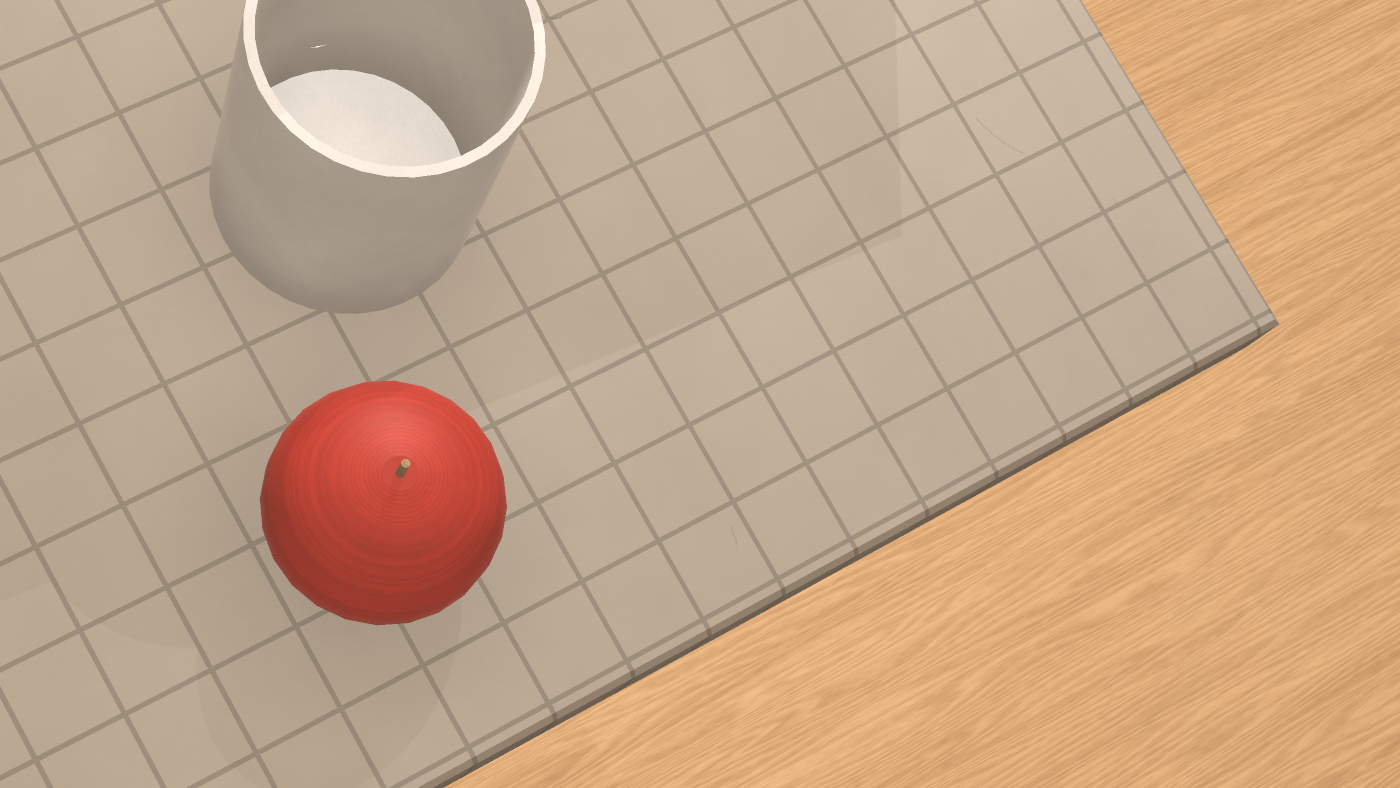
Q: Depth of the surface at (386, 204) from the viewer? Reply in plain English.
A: The depth of the surface at (386, 204) is 72.0 centimetres.
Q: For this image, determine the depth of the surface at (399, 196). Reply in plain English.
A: The z-distance from the camera to the surface at (399, 196) is 71.5 centimetres.
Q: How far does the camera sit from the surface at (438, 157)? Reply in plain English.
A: In camera coordinates, the surface at (438, 157) has a depth of 82.4 centimetres.
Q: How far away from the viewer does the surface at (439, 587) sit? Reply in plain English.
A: From where the picture was taken, the surface at (439, 587) is about 74.0 centimetres away.
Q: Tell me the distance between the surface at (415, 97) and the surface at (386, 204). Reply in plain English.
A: In the real scene, the surface at (415, 97) and the surface at (386, 204) are separated by 11.5 centimetres, point to point.
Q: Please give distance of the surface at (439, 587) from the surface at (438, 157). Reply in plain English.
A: The 3D distance between the surface at (439, 587) and the surface at (438, 157) comes to 15.1 centimetres.
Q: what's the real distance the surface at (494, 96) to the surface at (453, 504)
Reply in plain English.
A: distance from the surface at (494, 96) to the surface at (453, 504) is roughly 12.3 centimetres
